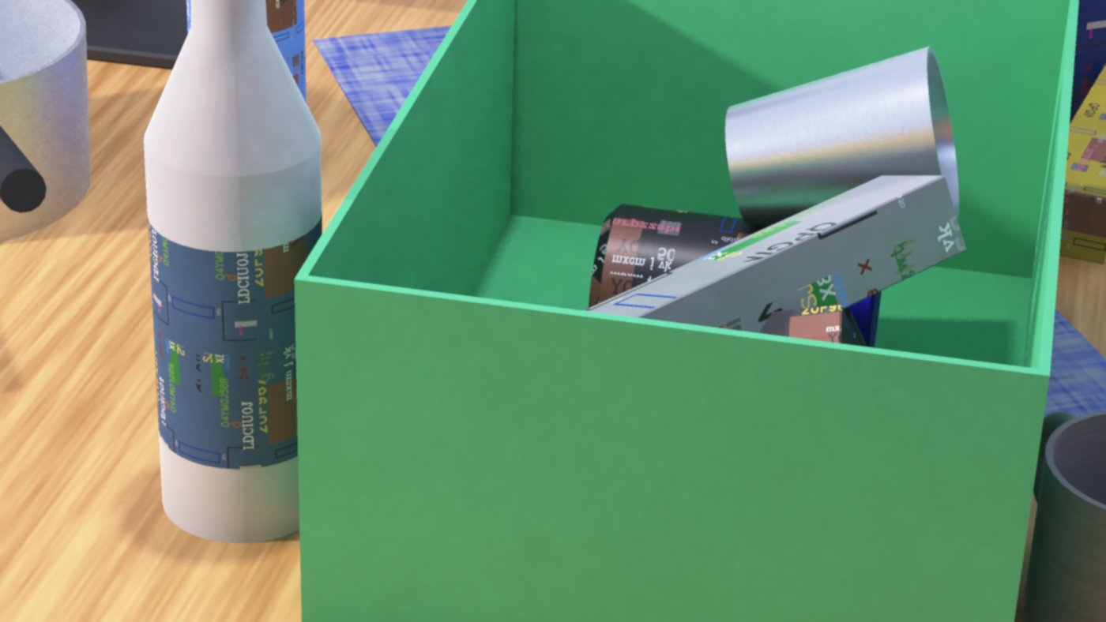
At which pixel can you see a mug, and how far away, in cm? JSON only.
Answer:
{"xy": [1069, 522], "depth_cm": 108.6}

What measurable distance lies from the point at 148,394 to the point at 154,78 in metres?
0.38

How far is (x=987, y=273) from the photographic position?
55.75 inches

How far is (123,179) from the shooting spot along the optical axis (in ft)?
4.90

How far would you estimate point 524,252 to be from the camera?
1.42 meters

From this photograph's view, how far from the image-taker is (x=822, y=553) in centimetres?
105.1

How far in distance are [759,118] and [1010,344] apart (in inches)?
8.09

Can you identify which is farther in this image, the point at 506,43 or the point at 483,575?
the point at 506,43

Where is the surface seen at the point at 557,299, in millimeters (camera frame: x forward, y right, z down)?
(1376, 2, -6)

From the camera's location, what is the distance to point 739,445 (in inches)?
40.73

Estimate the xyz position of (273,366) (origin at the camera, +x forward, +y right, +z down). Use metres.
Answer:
(1.138, -0.123, 0.024)

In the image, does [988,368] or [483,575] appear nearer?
[988,368]

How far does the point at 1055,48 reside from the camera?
134.7 cm

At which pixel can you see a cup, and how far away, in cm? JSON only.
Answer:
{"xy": [840, 136], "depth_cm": 122.3}

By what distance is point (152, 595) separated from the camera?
1.14 metres

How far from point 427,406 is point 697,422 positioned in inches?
4.38

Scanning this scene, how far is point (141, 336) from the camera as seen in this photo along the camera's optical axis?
4.390ft

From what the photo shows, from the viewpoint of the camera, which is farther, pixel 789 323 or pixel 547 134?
pixel 547 134

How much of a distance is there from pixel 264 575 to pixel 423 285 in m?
0.18
